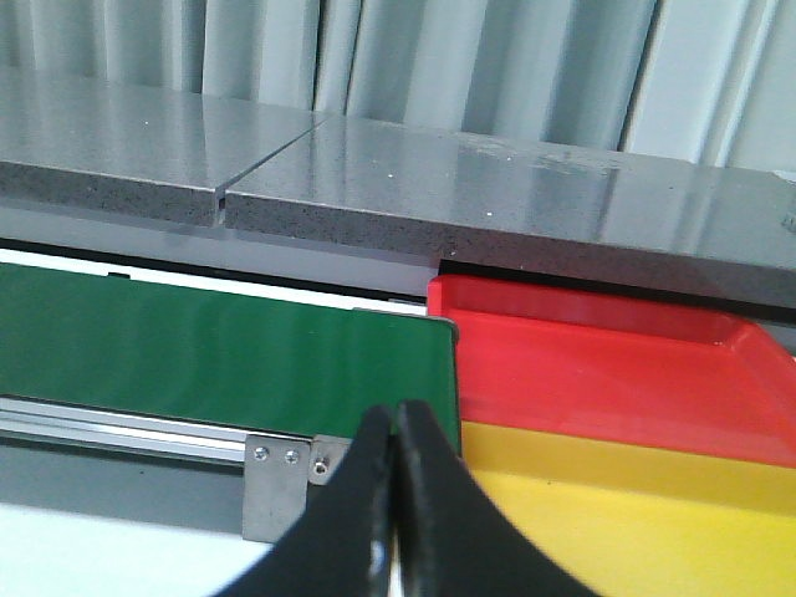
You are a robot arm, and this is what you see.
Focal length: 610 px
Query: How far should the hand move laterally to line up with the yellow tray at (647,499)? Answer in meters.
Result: My estimate is 0.157 meters to the right.
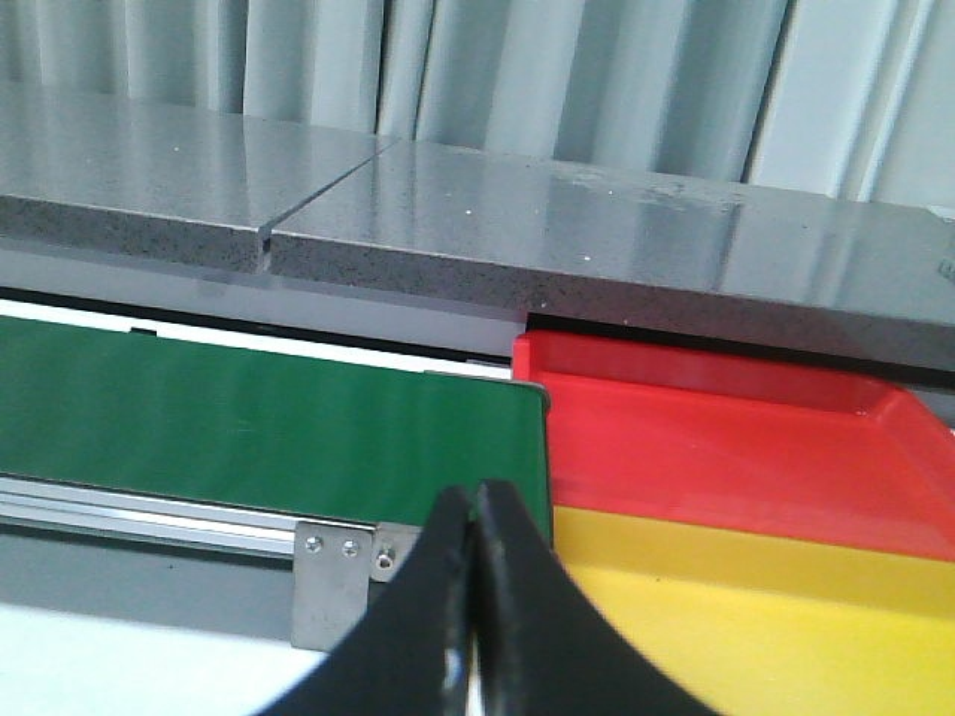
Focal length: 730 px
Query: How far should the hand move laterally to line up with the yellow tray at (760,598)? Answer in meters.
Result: My estimate is 0.148 meters to the right.
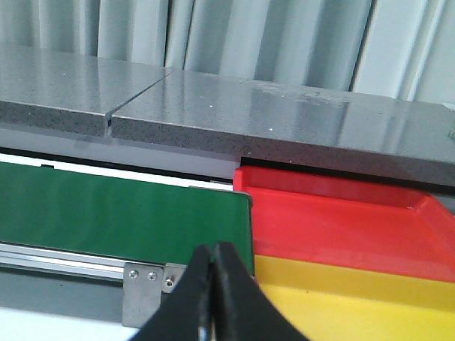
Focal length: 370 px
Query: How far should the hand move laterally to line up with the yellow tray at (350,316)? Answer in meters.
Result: My estimate is 0.133 meters to the right.
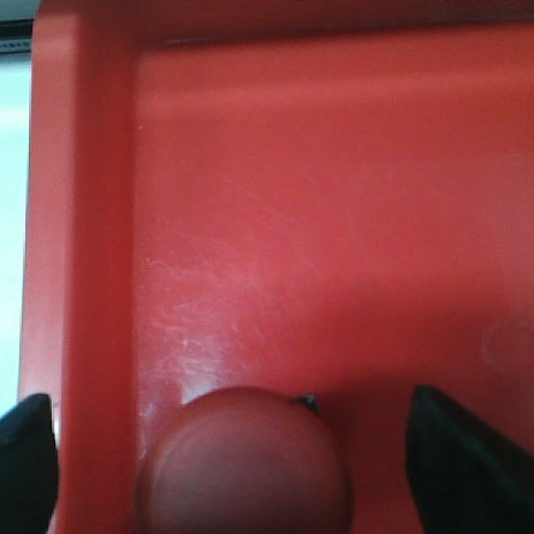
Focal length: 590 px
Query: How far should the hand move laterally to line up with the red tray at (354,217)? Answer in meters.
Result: My estimate is 0.036 meters to the right.
